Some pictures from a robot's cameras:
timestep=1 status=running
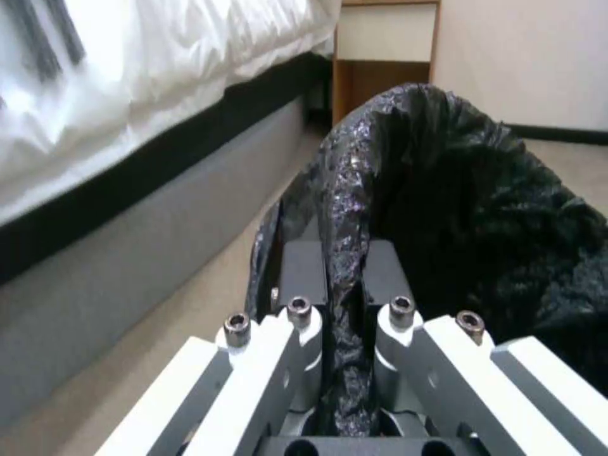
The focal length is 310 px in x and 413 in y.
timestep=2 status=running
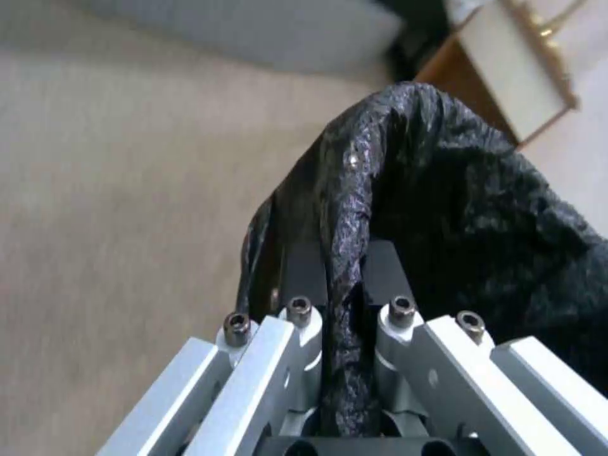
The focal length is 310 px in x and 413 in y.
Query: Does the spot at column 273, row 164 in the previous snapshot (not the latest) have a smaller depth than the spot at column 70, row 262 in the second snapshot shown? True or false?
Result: false
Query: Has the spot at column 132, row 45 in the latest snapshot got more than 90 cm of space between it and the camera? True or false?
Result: false
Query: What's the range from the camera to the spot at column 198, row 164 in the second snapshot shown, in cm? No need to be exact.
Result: 48 cm
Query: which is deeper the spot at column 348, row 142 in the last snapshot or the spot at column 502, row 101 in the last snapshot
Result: the spot at column 502, row 101 in the last snapshot
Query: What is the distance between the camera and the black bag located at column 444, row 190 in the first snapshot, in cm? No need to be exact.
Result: 19 cm
